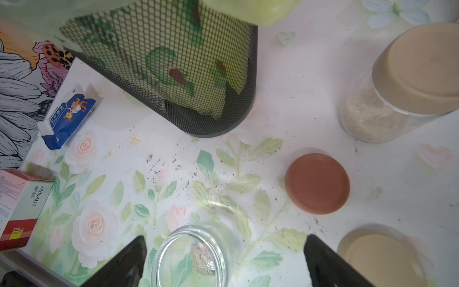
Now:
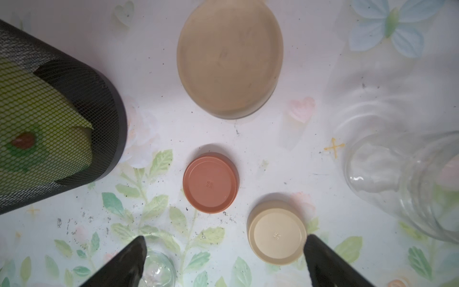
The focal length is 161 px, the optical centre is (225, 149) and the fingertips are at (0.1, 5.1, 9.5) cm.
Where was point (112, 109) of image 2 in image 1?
[251, 89]
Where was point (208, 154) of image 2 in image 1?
[322, 156]
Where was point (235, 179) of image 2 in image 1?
[347, 189]
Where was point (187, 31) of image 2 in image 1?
[409, 36]
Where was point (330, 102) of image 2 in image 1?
out of view
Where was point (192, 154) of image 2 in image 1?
[302, 151]
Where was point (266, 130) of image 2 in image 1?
[389, 160]
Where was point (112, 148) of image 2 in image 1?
[232, 118]
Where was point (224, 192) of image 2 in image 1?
[330, 197]
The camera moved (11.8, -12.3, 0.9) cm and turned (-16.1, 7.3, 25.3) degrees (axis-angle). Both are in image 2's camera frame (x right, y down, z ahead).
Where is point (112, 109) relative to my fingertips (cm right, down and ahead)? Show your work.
In image 1: (251, 89)
Lens distortion: small
Without the rotation = (251, 89) rotated by (16.1, -7.3, -25.3) degrees = (190, 29)
Parallax in y = 29 - 109 = -80 px
Pixels from centre = 29 - 149 = -120 px
Depth = (focal length * move down - pixels from centre * move ahead) / parallax = (161 * (-12.3) - (-120) * 0.9) / (-80) = (-1980.3 - (-108)) / (-80) = -1872.3 / (-80) = 23.4 cm
Right of the camera ~ -16.5 cm
Down from the camera ~ -5.5 cm
From the fingertips = (right, down, depth) - fingertips = (-16.5, -5.5, 23.4) - (0.1, 5.1, 9.5) = (-16.6, -10.6, 13.9) cm
Between the fingers? no
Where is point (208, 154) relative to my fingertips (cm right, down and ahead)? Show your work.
In image 1: (322, 156)
Lens distortion: small
Without the rotation = (322, 156) rotated by (16.1, -7.3, -25.3) degrees = (285, 74)
Parallax in y = 74 - 154 = -80 px
Pixels from centre = 74 - 149 = -75 px
Depth = (focal length * move down - pixels from centre * move ahead) / parallax = (161 * (-12.3) - (-75) * 0.9) / (-80) = (-1980.3 - (-67.5)) / (-80) = -1912.8 / (-80) = 23.9 cm
Right of the camera = (x - centre x) * depth / focal length = (208 - 225) * 23.9 / 161 = -2.5 cm
Down from the camera = (y - centre y) * depth / focal length = (154 - 149) * 23.9 / 161 = 0.7 cm
From the fingertips = (right, down, depth) - fingertips = (-2.5, 0.7, 23.9) - (0.1, 5.1, 9.5) = (-2.6, -4.4, 14.4) cm
Between the fingers? no
